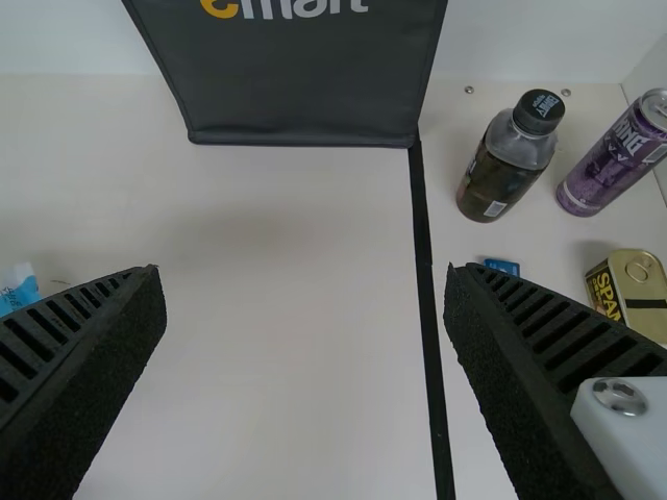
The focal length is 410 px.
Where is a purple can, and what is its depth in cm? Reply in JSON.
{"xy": [615, 163], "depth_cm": 41.7}
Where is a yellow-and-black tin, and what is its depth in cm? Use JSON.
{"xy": [628, 291], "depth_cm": 41.8}
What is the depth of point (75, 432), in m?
0.071
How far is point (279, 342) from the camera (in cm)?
43.3
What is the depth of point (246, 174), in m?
0.523
